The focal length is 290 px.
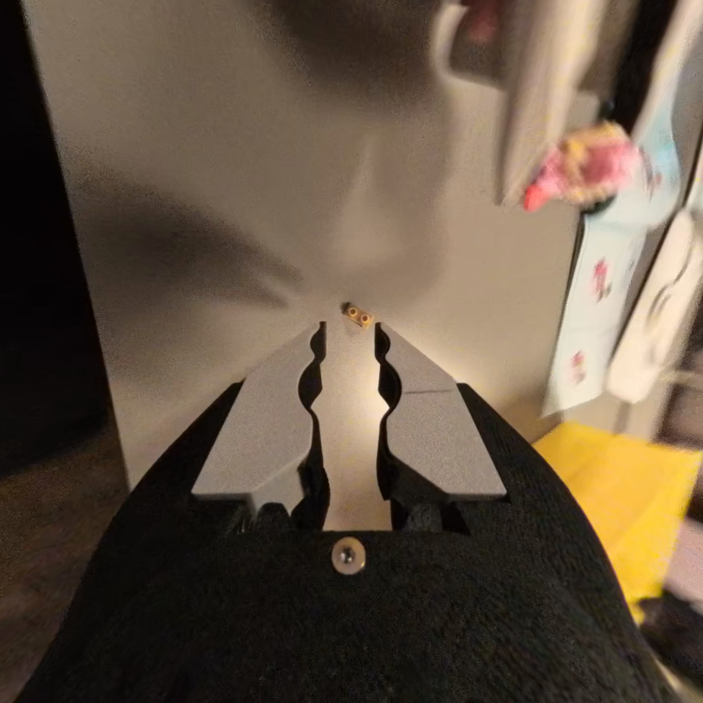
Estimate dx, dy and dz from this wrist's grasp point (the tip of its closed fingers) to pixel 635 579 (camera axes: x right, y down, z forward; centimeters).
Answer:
(32.9, 27.7, 18.8)

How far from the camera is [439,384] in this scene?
0.094 meters

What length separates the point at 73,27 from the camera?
10.1cm

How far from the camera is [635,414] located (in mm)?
465

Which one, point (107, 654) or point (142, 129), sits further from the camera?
point (142, 129)

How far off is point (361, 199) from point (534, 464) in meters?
0.151

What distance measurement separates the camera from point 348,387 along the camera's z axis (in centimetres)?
19.1

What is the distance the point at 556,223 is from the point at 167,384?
31.2 cm

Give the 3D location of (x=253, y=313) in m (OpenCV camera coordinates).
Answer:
(-0.050, -0.020, 0.151)

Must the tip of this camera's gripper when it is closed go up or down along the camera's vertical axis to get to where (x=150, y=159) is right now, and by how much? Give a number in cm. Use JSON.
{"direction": "up", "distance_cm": 6.4}

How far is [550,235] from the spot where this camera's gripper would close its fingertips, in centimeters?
21.4

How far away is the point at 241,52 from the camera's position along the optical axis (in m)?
0.125

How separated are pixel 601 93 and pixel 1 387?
293mm

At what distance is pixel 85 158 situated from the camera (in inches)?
4.32

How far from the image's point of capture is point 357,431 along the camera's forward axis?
8.01 inches

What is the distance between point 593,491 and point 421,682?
11.92 inches

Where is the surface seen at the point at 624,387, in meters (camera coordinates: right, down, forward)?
(0.372, 0.049, 0.403)

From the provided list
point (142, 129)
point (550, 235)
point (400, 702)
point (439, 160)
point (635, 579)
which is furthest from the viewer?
point (635, 579)

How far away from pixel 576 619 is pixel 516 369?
0.863ft

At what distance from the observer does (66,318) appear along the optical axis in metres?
0.125

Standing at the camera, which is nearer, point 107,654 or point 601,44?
point 107,654

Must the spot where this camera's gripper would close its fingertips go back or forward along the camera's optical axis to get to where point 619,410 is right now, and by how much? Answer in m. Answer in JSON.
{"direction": "forward", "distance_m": 0.272}

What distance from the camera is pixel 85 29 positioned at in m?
0.103

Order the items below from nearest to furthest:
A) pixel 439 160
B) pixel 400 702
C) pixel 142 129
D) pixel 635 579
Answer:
pixel 400 702, pixel 142 129, pixel 439 160, pixel 635 579

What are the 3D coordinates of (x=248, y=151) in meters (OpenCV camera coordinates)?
(-0.047, -0.091, 0.134)

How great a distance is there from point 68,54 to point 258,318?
0.366ft

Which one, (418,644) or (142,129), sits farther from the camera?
(142,129)
